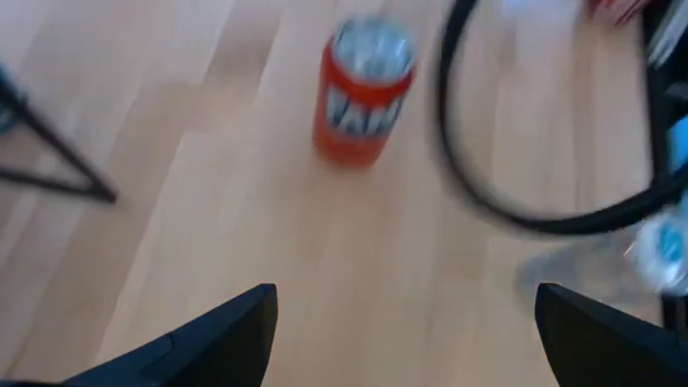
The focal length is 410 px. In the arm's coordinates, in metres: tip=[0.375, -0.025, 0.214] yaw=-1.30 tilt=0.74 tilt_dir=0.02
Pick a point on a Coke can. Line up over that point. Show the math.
Coke can: at (368, 51)
Where the gripper would land: (318, 354)
Error right in the image ≈ 0.013 m
Error up in the image ≈ 0.180 m
Image right, in the arm's axes = (cos(yaw), sin(yaw)) = (cos(-1.30), sin(-1.30)) = (0.267, -0.964)
Image up, in the arm's axes = (-sin(yaw), cos(yaw)) = (0.964, 0.267)
Move = error right * image right + error up * image up = 0.013 * (0.267, -0.964) + 0.180 * (0.964, 0.267) = (0.177, 0.036) m
New position = tip + move = (0.375, -0.025) + (0.177, 0.036) = (0.552, 0.011) m
Length of the move = sqrt(0.177^2 + 0.036^2) = 0.181 m
Lined up already (within 0.02 m)? 0.181 >= 0.02, so no
